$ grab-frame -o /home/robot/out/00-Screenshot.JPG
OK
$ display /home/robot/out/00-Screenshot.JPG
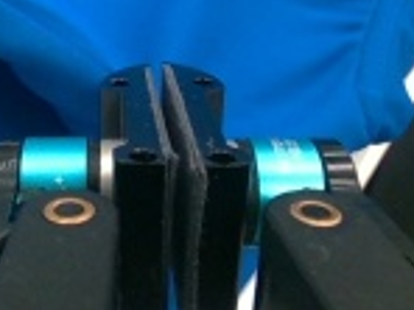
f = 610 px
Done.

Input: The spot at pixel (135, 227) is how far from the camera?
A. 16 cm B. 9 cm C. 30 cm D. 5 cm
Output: B. 9 cm
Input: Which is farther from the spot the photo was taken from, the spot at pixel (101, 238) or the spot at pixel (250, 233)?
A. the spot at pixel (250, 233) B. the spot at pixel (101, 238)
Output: A. the spot at pixel (250, 233)
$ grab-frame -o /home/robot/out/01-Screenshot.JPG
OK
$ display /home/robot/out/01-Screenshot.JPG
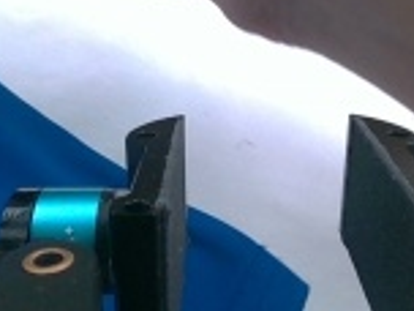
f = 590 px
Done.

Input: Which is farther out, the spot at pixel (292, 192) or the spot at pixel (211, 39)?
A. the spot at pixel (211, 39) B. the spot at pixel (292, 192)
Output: A. the spot at pixel (211, 39)
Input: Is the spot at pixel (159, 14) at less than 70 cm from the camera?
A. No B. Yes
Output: B. Yes
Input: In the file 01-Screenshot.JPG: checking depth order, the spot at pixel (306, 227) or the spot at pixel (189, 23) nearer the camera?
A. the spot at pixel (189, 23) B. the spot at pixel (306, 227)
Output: B. the spot at pixel (306, 227)
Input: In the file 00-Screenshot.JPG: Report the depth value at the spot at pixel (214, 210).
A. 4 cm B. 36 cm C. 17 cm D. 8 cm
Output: D. 8 cm
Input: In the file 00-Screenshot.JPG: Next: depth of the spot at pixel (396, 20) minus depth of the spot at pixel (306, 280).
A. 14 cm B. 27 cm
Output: A. 14 cm
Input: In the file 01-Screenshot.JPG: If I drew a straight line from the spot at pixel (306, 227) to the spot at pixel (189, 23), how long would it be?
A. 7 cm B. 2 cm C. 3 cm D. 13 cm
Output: D. 13 cm
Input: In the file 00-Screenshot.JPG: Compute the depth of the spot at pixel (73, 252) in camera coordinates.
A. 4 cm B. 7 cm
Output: B. 7 cm
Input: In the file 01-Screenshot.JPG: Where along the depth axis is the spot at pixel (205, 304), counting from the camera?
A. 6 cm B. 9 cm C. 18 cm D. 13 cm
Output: C. 18 cm
